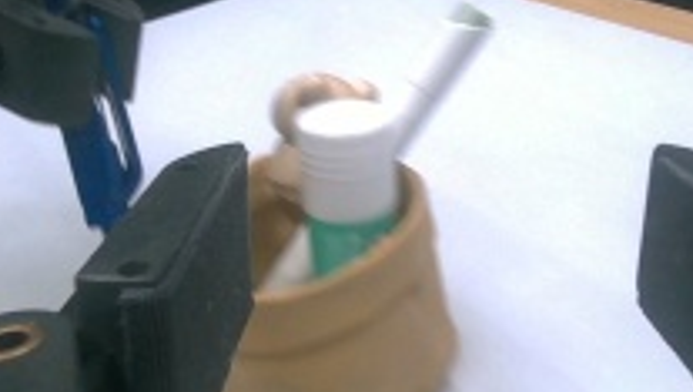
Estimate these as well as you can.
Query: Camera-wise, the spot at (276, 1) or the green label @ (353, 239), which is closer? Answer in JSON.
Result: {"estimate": "green label @ (353, 239)"}
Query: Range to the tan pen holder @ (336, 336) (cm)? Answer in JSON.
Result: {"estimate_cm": 19.0}
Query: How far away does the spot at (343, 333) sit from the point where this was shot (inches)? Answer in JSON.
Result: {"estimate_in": 7.5}
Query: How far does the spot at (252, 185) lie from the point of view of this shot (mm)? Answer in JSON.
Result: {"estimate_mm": 233}
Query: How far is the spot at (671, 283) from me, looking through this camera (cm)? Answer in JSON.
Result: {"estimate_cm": 9.4}
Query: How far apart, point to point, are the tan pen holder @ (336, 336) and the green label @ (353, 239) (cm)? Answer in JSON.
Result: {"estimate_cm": 2.5}
